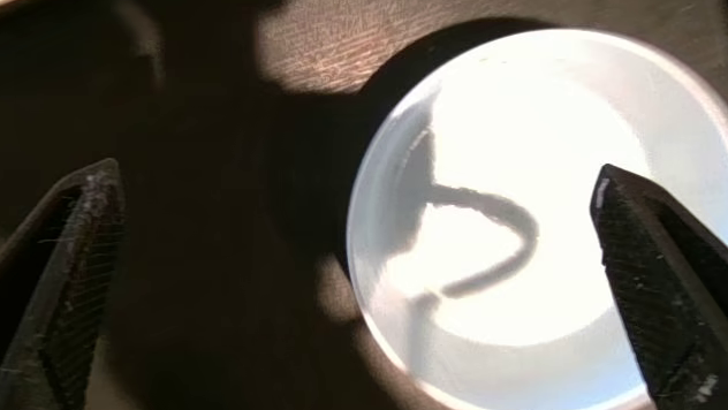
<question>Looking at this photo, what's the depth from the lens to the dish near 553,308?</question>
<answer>~10.6 inches.</answer>
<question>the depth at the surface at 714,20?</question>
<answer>~10.7 inches.</answer>
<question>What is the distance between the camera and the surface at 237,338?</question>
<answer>~10.8 inches.</answer>
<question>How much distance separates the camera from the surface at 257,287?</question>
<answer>~10.8 inches.</answer>
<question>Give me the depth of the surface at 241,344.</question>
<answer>~10.9 inches.</answer>
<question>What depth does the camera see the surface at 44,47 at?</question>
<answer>~10.0 inches.</answer>
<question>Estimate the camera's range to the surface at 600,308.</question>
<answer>~10.6 inches.</answer>
